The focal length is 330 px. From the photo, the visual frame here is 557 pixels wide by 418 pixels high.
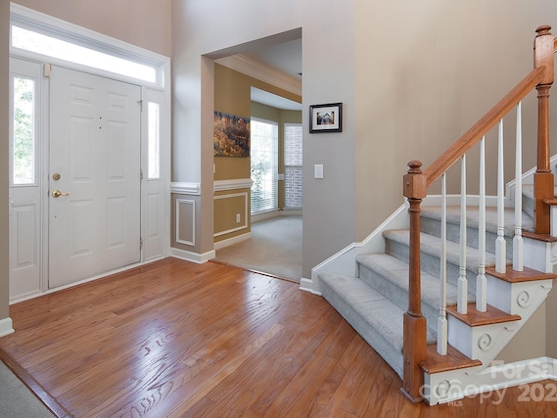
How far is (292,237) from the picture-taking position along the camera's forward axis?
5336 mm

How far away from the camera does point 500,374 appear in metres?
1.66

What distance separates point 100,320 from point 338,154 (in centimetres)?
227

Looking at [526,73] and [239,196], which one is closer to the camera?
[526,73]

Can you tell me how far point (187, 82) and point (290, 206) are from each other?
456cm

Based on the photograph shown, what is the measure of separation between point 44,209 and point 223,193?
2338 millimetres

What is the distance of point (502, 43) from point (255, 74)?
136 inches

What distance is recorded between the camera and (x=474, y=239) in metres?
2.06

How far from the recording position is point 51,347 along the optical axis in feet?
6.72

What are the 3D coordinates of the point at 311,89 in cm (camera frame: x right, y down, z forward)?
(29, -106, 288)

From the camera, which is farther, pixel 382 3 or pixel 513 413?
pixel 382 3

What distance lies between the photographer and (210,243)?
13.2 ft

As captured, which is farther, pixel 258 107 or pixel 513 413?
pixel 258 107

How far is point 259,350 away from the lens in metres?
2.02

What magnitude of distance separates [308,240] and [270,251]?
1584 millimetres

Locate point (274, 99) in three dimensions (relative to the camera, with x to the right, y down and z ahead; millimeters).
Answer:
(-76, -2133, 6332)

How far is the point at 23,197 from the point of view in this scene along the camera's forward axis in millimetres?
2763

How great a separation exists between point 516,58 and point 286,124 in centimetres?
534

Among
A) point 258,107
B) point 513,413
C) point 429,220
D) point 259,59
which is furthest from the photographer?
point 258,107

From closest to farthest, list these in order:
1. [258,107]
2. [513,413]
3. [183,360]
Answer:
1. [513,413]
2. [183,360]
3. [258,107]

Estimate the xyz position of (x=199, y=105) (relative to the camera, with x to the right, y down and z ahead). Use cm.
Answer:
(-92, -121, 379)

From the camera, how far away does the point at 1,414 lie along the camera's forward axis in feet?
4.86

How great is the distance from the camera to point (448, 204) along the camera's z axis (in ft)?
9.62
